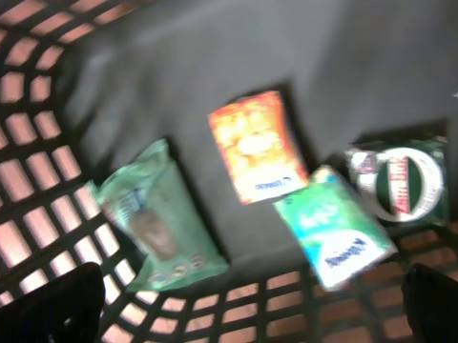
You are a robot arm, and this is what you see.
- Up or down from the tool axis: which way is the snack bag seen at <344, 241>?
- Down.
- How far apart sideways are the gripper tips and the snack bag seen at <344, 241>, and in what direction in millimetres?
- 63 millimeters right.
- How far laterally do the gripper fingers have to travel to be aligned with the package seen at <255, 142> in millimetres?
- 4 millimeters right.
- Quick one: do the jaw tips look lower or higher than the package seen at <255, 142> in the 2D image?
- Lower.
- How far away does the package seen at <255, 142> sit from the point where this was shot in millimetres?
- Approximately 222 millimeters.
